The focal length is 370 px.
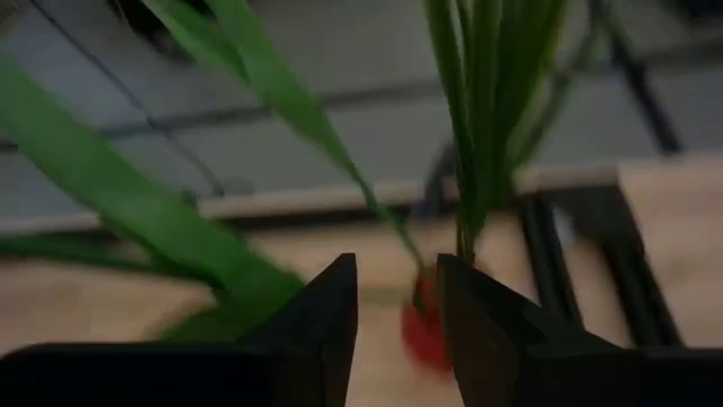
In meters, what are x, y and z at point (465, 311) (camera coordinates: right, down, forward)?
(0.023, 0.024, 0.082)

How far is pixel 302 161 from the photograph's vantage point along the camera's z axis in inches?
61.22

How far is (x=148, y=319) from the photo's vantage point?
327 mm

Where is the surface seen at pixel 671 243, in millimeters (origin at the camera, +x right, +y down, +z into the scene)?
(225, 28, 267)

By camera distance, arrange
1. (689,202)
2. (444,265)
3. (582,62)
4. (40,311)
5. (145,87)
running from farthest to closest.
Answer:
1. (145,87)
2. (582,62)
3. (40,311)
4. (689,202)
5. (444,265)

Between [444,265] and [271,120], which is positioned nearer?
[444,265]

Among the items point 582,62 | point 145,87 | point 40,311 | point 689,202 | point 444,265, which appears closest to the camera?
point 444,265

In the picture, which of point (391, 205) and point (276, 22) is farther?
point (276, 22)

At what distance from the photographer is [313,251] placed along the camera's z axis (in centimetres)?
33.4

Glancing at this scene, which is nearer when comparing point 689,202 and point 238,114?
point 689,202

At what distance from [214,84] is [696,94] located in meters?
2.14

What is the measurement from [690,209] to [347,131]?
4.578 ft

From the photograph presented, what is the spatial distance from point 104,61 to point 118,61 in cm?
11.3

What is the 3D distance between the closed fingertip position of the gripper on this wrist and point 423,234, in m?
0.22

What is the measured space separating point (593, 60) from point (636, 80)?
7.53 inches

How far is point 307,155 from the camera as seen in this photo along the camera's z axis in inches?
61.76

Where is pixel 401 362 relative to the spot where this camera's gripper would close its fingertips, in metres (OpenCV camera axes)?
(0.017, 0.098, 0.164)

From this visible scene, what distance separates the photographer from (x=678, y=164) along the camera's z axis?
1.008 ft

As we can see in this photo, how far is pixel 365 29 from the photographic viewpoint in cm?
195.7

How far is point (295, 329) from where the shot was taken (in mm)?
63

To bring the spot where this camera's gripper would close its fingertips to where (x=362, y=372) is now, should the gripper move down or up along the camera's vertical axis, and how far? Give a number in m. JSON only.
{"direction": "down", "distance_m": 0.106}

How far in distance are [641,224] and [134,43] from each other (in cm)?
279.0

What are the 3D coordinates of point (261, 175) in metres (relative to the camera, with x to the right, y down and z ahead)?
(-0.434, -0.126, 1.552)

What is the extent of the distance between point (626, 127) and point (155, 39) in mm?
2440

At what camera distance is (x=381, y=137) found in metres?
1.55

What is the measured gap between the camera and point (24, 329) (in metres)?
0.34

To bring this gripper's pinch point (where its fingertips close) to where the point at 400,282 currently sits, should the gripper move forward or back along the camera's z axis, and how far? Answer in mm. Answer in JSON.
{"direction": "forward", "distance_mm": 196}
